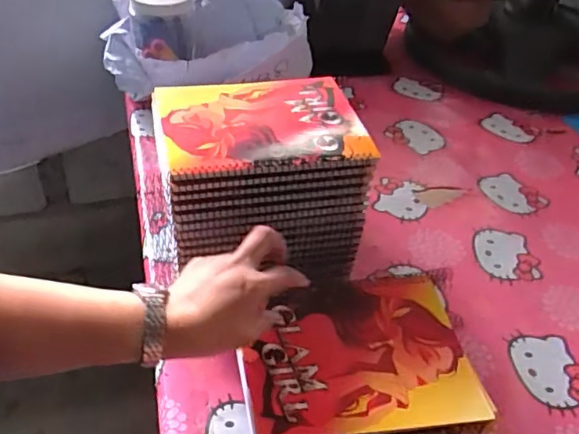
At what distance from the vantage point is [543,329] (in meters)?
0.611

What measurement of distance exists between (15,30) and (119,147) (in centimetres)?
31.7

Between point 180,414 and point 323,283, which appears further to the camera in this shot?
point 323,283

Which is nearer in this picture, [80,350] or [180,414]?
[80,350]

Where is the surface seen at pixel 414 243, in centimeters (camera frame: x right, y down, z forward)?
(14.8, 3.2, 68.3)

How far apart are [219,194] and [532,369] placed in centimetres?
35.8

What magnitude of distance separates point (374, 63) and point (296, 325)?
0.677 m

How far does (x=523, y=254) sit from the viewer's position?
690mm

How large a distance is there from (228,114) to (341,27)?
2.201 feet

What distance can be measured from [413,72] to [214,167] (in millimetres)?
644

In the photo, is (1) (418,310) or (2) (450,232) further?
(2) (450,232)

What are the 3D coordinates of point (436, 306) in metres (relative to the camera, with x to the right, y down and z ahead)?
(0.139, 0.087, 0.548)

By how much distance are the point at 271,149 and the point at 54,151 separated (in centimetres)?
70.5

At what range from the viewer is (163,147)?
490 millimetres

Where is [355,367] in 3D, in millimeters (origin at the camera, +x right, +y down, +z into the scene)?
(56, 133, 489)

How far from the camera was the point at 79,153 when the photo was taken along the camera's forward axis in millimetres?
1146

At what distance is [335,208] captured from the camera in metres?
0.550

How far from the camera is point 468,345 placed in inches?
23.03

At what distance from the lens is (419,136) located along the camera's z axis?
856mm

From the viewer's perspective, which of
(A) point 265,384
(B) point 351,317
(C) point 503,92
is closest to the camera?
(A) point 265,384

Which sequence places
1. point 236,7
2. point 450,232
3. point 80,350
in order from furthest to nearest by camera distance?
point 236,7, point 450,232, point 80,350

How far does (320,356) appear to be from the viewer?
1.601ft

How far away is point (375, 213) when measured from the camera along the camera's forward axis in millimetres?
717
